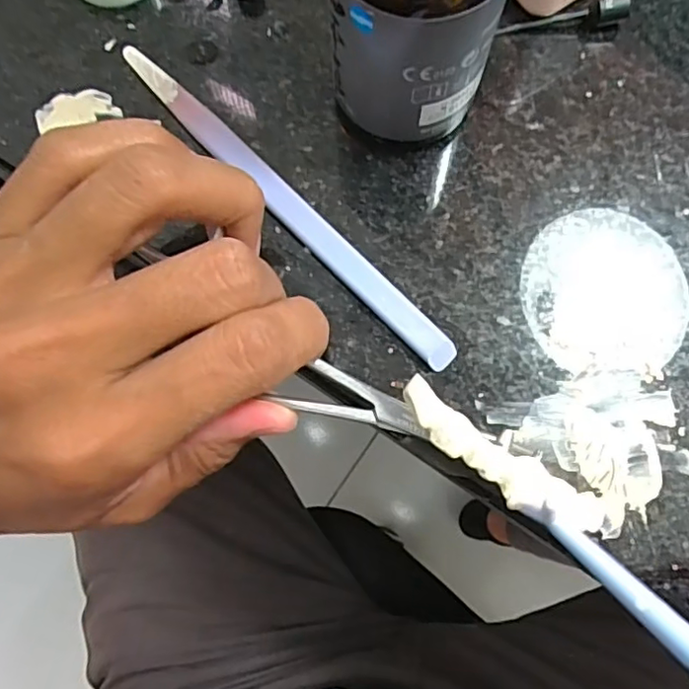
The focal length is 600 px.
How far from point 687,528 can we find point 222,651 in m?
0.323

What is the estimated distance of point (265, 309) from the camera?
14.0cm

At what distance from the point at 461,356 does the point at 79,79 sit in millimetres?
151

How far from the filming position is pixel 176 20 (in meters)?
0.198

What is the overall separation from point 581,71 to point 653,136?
3.1 centimetres

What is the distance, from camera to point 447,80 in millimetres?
154

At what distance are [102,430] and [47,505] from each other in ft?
0.099

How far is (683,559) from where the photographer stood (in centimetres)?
16.3

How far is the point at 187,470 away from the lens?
0.529 feet

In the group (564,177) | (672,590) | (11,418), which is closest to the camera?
(11,418)

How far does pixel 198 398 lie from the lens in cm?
13.2

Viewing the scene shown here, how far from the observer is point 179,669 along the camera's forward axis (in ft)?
1.268

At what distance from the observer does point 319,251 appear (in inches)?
7.07

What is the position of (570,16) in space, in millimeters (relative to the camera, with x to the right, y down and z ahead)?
(72, -105, 192)

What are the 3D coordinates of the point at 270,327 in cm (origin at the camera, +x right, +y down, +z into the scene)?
(-1.7, -0.4, 13.7)

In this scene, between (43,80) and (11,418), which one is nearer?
(11,418)

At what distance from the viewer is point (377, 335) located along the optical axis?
6.98 inches

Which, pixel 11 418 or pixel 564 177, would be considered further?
pixel 564 177

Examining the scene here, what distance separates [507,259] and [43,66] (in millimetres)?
161

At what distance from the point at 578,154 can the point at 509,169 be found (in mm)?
22

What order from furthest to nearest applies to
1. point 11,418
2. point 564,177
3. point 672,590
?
point 564,177
point 672,590
point 11,418

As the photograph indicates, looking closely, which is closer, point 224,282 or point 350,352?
point 224,282

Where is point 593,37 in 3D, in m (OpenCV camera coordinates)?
(0.080, -0.099, 0.194)
